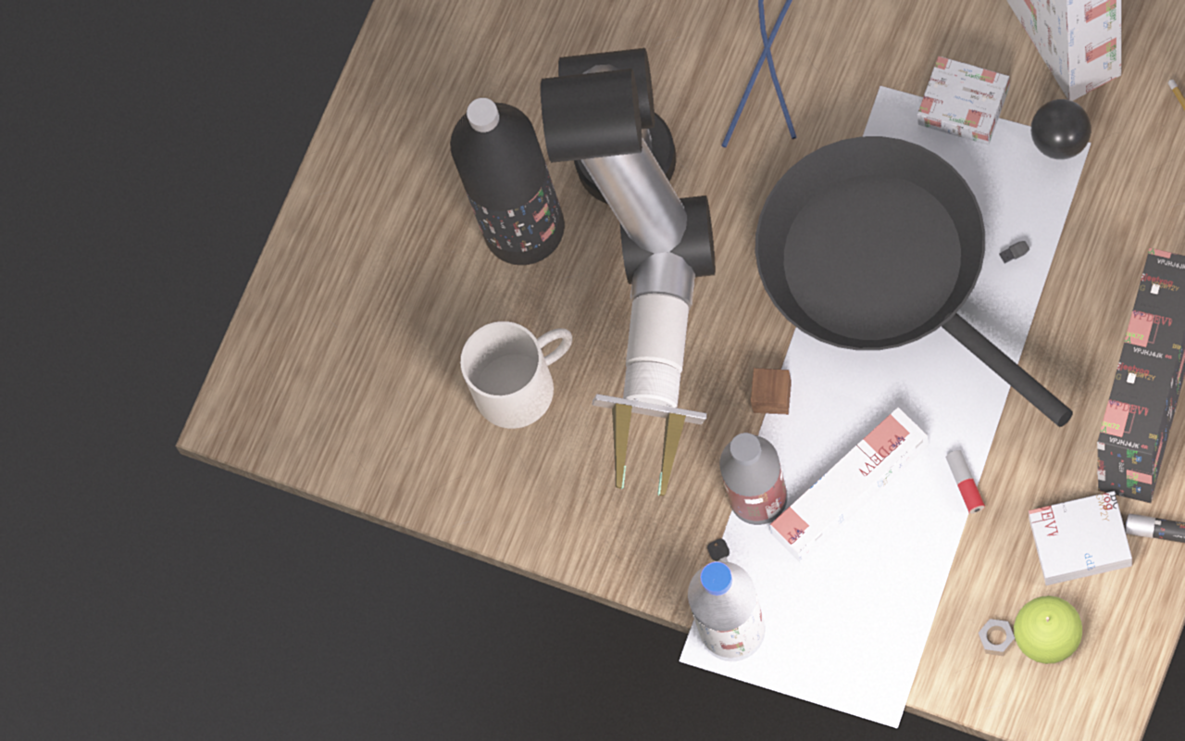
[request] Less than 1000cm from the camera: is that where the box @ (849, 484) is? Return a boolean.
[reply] true
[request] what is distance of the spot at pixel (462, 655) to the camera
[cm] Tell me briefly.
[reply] About 520cm.
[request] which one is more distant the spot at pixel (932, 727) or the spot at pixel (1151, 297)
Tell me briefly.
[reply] The spot at pixel (932, 727) is farther.
